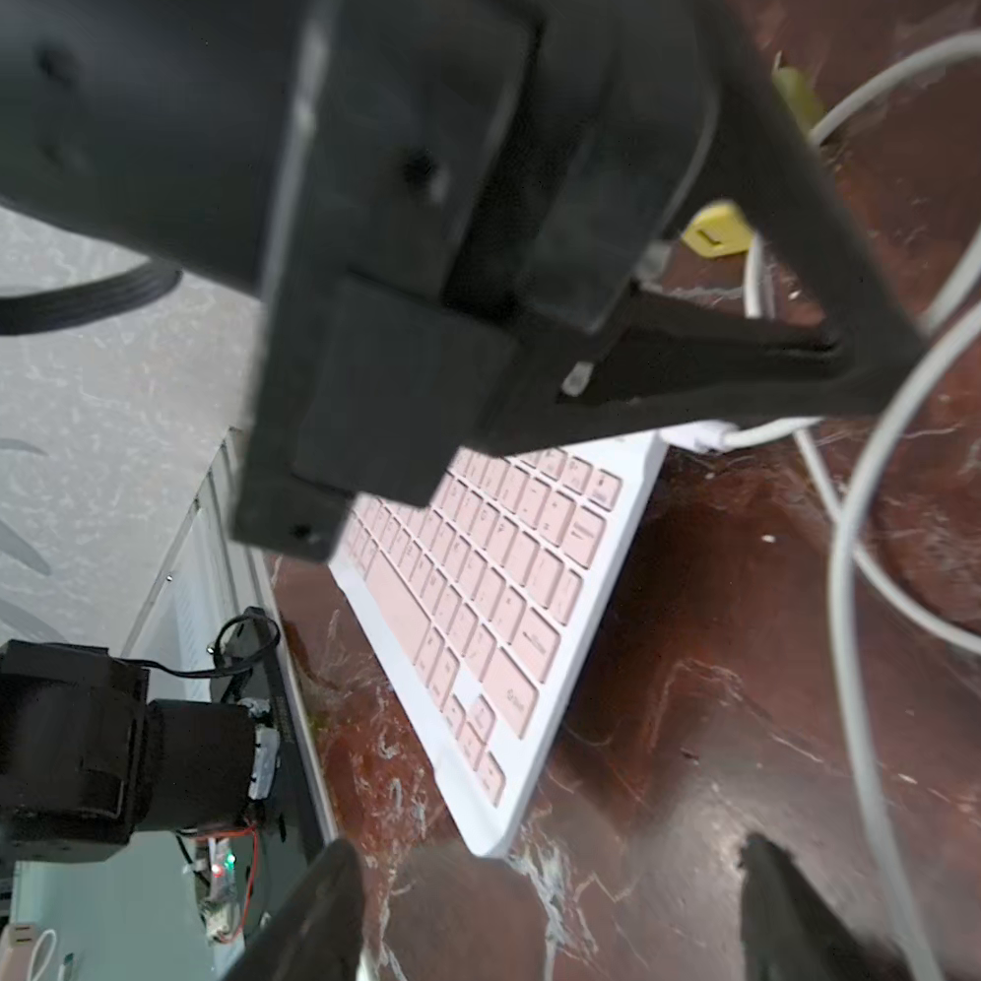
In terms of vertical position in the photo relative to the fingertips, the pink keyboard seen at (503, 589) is further up.
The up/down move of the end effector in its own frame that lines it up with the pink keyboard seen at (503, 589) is 0.040 metres down.
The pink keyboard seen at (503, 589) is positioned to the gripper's left.
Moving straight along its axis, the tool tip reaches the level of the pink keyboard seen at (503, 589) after 0.123 metres.
